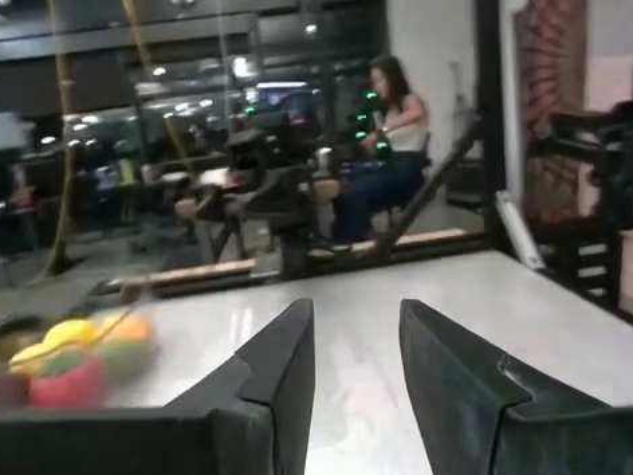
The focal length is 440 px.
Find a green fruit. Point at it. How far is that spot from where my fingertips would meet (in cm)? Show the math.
Where the fingertips would meet: at (356, 321), depth ≈ 11.0 cm
Green fruit: at (122, 354), depth ≈ 52.0 cm
Forward = object depth − fingertip depth = 52.0 − 11.0 = 41.0 cm
Right of the fingertips ≈ -24.4 cm
Down from the fingertips ≈ 11.3 cm
Distance = √(forward² + right² + down²) = √(41.0² + (-24.4)² + 11.3²) = 49.0 cm
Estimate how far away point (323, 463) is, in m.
0.35
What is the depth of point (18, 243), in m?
4.42
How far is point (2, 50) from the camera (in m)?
4.34
